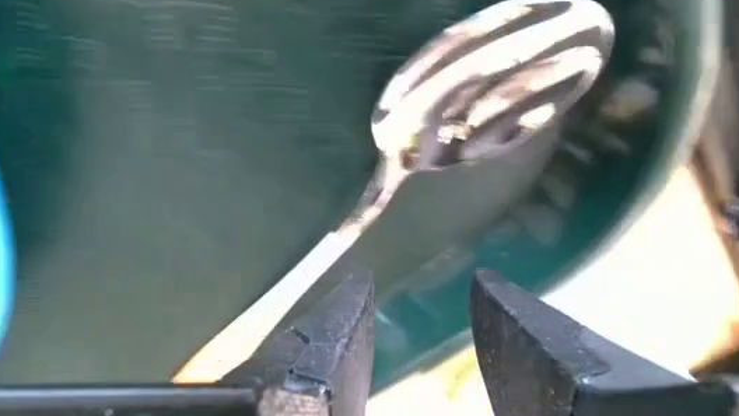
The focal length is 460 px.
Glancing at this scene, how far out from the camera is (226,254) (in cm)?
12.1

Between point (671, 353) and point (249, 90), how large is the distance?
0.643 feet

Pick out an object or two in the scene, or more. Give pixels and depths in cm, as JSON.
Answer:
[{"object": "spoon", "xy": [473, 74], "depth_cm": 9.3}]

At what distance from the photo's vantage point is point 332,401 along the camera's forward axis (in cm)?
5.9

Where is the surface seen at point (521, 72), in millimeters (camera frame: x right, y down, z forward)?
(32, -28, 94)

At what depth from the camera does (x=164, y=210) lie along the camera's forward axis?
0.110 m

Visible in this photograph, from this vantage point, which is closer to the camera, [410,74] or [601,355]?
[601,355]

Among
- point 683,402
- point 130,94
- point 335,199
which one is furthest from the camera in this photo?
point 335,199

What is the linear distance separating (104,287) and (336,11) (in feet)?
0.307

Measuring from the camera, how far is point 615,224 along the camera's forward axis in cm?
11.6

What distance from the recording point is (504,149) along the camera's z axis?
0.108 m

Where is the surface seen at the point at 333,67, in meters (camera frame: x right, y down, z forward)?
(-0.007, -0.029, 0.093)

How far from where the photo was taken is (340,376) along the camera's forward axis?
0.063 meters

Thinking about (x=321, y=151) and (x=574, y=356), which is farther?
(x=321, y=151)

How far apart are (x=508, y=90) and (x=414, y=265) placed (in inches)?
2.32

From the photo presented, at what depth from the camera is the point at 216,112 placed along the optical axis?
96 mm

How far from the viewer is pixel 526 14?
0.087m

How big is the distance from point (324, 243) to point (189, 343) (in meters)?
0.056
